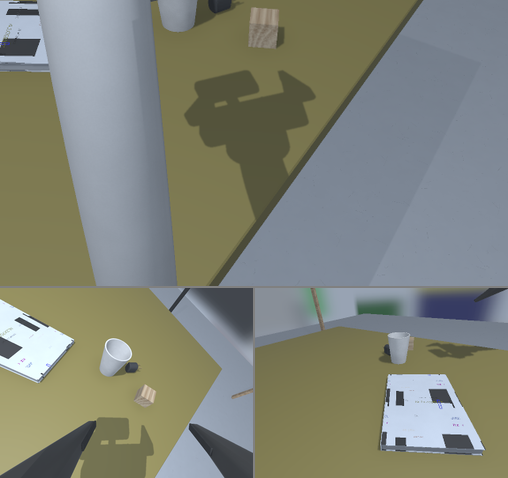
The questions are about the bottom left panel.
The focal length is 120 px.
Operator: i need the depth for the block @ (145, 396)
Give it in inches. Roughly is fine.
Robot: Approx. 13 in
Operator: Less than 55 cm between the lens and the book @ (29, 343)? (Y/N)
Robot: Y
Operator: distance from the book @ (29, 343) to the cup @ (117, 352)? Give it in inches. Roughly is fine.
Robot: Approx. 8 in
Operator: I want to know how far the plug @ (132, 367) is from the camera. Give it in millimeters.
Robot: Approx. 369 mm
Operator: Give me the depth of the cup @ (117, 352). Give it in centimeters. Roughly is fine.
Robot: Approx. 34 cm
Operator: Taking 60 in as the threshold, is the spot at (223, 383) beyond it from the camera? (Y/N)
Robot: Y
